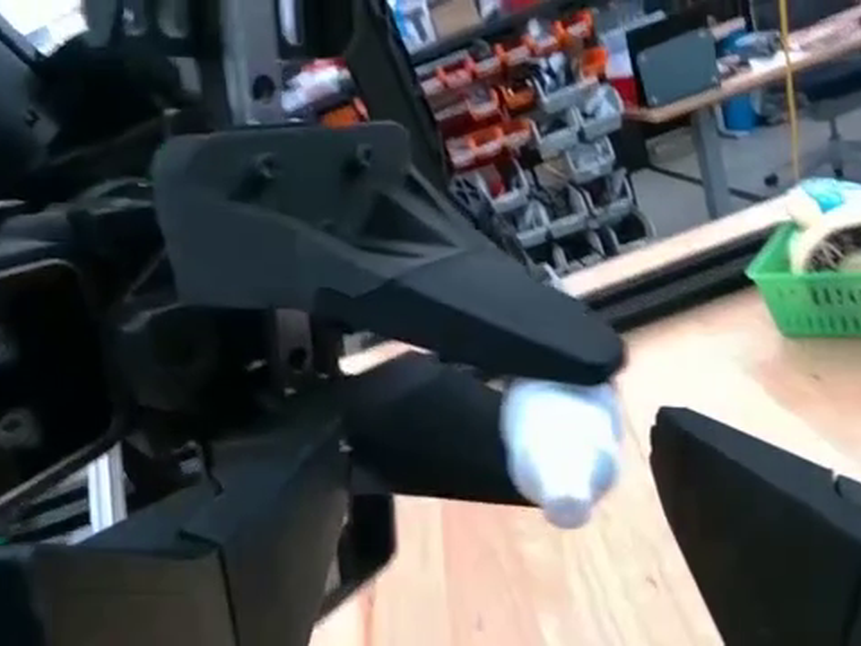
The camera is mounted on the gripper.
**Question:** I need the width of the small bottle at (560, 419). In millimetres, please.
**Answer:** About 14 millimetres.

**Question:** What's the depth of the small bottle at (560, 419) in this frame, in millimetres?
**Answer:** About 76 millimetres.

